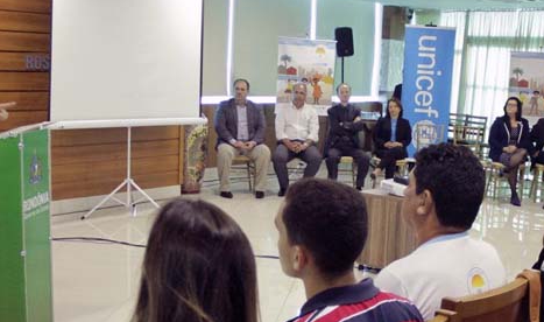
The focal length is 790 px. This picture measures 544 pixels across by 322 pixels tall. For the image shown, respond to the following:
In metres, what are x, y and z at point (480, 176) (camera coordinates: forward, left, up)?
(2.31, -0.62, -0.05)

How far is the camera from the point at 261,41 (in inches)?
440

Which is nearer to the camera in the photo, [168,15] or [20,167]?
[20,167]

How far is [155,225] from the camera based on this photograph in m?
1.33

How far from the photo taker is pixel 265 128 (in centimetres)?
1014

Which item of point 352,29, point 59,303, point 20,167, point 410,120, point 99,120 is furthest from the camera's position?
point 352,29

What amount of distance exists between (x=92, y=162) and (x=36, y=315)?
158 inches

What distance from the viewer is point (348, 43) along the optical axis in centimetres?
1161

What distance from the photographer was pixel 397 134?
32.1ft

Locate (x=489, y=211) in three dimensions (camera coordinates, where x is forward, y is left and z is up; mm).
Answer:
(8461, -2386, -551)

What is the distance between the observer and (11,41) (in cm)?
708

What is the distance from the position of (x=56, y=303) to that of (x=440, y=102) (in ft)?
19.8

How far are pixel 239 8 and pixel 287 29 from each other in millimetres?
1055

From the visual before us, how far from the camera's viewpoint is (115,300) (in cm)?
481

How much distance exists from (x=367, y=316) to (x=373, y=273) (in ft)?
13.9

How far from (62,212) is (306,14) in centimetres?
587

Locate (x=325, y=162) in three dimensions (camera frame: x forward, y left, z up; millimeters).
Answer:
(10595, -723, -24)

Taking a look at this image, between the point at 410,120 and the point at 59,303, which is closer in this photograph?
the point at 59,303

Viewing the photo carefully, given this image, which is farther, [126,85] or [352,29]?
[352,29]

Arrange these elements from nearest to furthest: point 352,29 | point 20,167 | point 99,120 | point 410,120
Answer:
point 20,167
point 99,120
point 410,120
point 352,29

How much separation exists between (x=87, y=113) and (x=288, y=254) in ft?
19.0

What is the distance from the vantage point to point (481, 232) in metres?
7.25

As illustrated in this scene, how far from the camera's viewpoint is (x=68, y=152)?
7.40m
